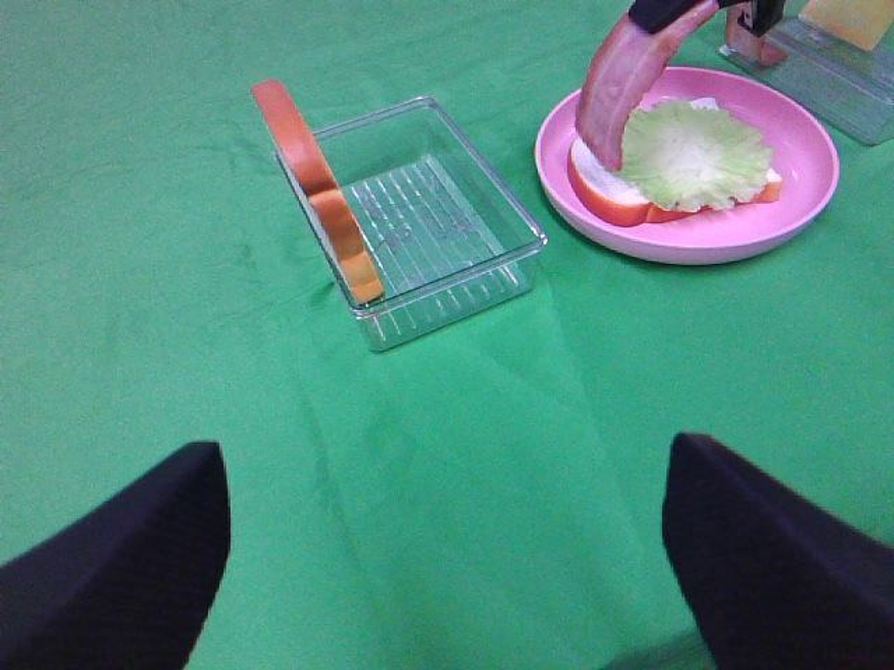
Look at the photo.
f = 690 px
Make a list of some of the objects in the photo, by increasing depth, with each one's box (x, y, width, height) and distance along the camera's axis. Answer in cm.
1. bread slice: [567, 137, 215, 89], 48.5 cm
2. clear plastic container: [279, 98, 269, 254], 50.6 cm
3. green lettuce leaf: [617, 100, 155, 112], 50.7 cm
4. pink plate: [535, 67, 305, 198], 51.1 cm
5. clear plastic container: [721, 0, 173, 145], 58.7 cm

